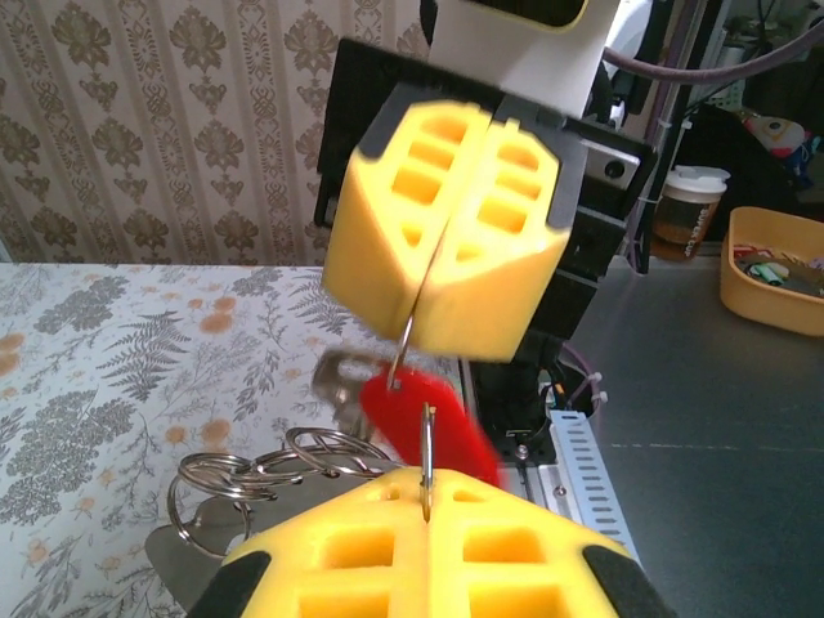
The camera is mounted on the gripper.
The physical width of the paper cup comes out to 3.1 inches.
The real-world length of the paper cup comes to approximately 5.6 inches.
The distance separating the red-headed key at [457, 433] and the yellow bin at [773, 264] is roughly 33.6 inches.
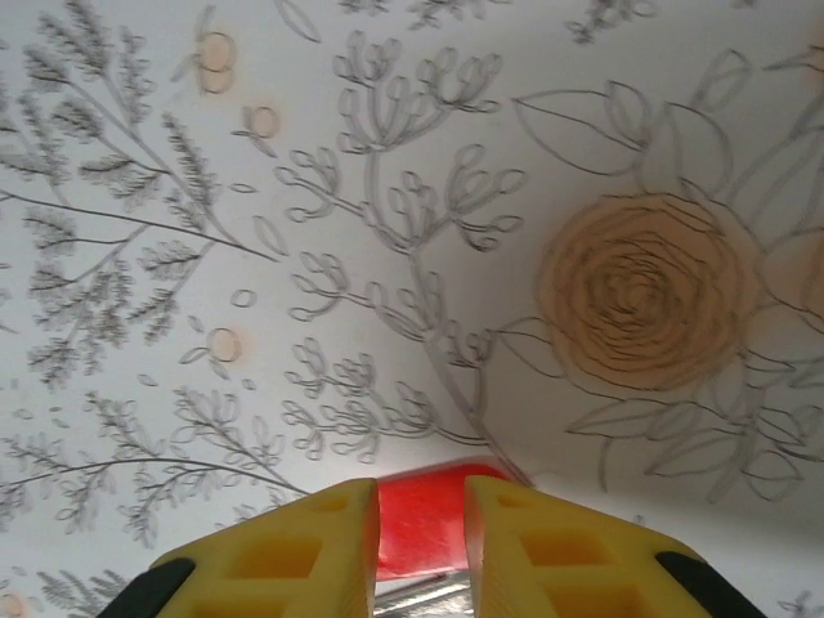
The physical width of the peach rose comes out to 1.5 inches.
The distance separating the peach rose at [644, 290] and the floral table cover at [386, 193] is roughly 2.2 inches.
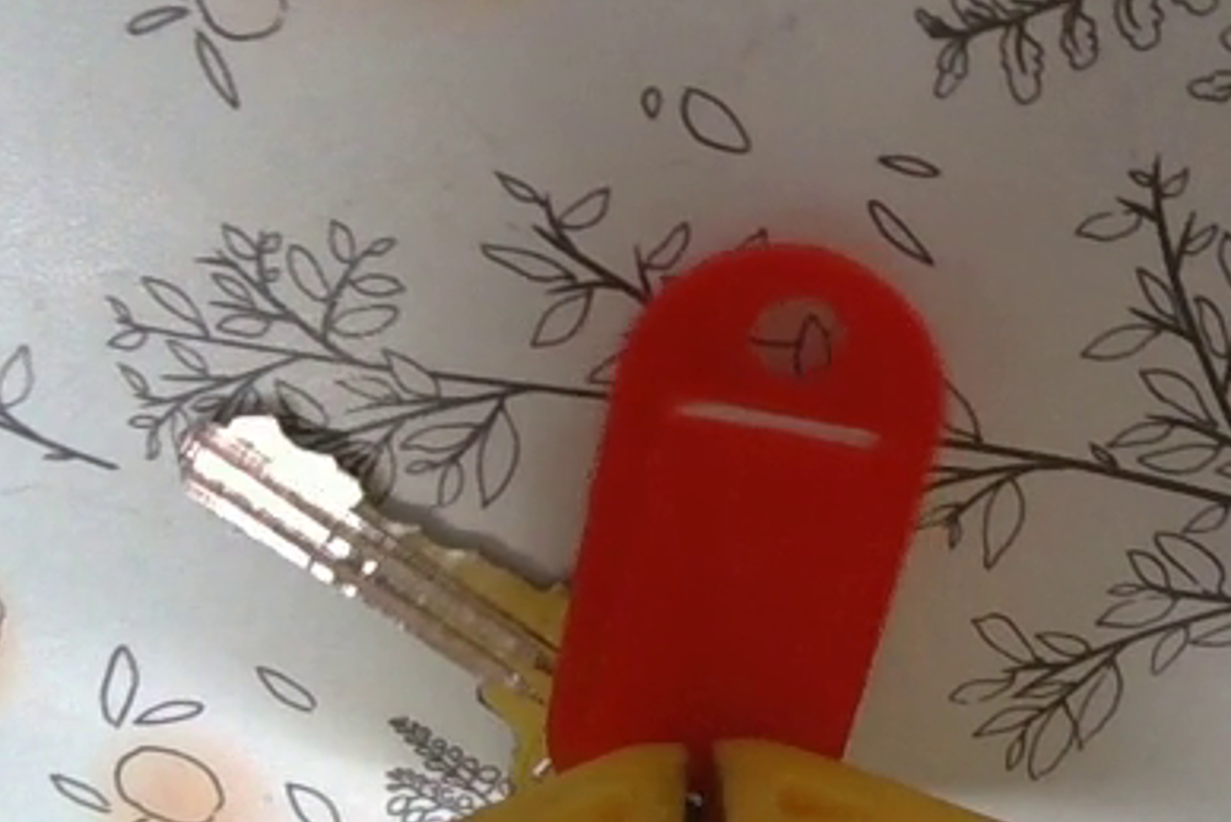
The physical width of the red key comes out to 0.9 inches.
